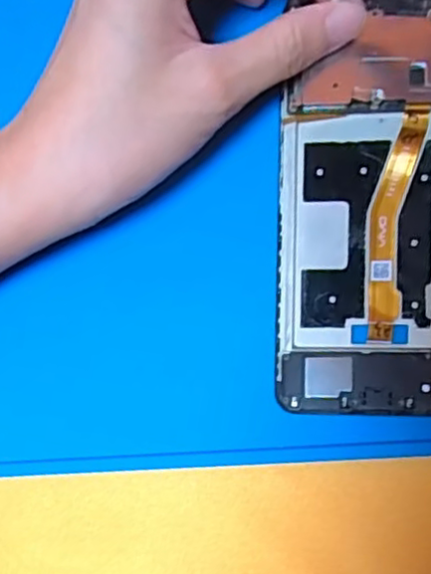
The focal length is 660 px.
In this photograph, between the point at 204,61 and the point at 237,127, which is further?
the point at 237,127

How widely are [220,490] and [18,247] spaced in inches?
4.40

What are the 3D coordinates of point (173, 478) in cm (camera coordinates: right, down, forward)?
(-1.6, 7.3, 24.0)

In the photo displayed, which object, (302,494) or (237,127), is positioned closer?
(302,494)

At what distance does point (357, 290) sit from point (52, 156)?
4.42 inches

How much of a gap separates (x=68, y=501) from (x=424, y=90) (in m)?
0.197

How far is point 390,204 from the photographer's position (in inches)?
9.56

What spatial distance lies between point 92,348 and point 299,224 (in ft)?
0.301

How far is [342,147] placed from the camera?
0.819 feet

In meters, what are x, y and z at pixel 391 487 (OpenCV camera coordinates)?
(0.064, 0.073, 0.228)

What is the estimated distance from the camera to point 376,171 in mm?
246

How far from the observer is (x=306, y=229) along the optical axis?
246mm

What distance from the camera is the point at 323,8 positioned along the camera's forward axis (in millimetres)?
235

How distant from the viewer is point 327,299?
24.0cm

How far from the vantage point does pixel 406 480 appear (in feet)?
0.749

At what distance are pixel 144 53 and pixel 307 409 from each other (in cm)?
12.5

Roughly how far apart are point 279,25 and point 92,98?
66mm

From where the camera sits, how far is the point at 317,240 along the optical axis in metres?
0.245

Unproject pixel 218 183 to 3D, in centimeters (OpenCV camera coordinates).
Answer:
(0.1, -3.6, 25.6)

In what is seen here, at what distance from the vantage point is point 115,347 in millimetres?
257
